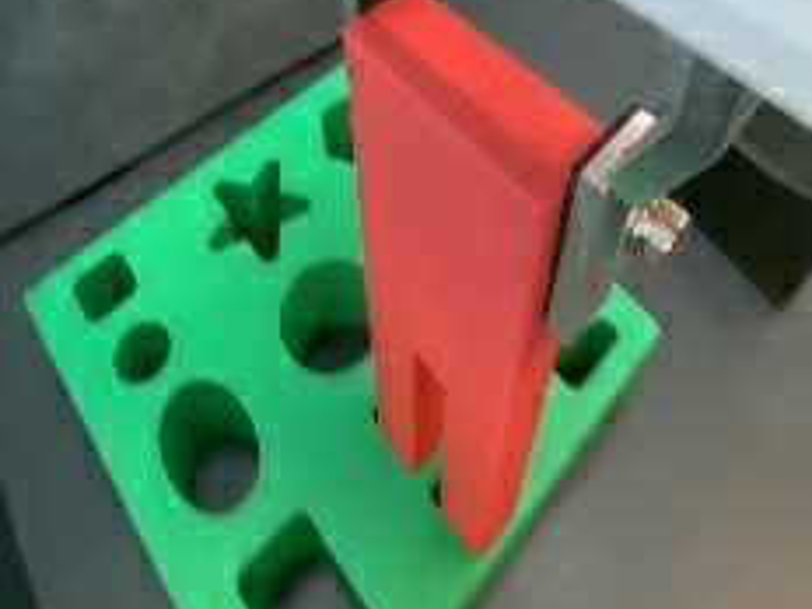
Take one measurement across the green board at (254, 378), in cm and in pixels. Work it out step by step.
Real span ≈ 23.9 cm
Edges: (88, 249), (496, 568)
Span in the image = √((496 − 88)² + (568 − 249)²) = 518 px
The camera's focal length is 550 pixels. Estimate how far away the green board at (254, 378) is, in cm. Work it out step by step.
Distance from the camera = focal length × real span / span in the image = 550 × 23.9 / 518 = 25.4 cm
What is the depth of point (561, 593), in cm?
27.1
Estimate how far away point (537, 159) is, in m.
0.112
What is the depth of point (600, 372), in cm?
26.7
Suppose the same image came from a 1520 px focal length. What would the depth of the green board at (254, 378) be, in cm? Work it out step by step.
Distance from the camera = focal length × real span / span in the image = 1520 × 23.9 / 518 = 70.1 cm
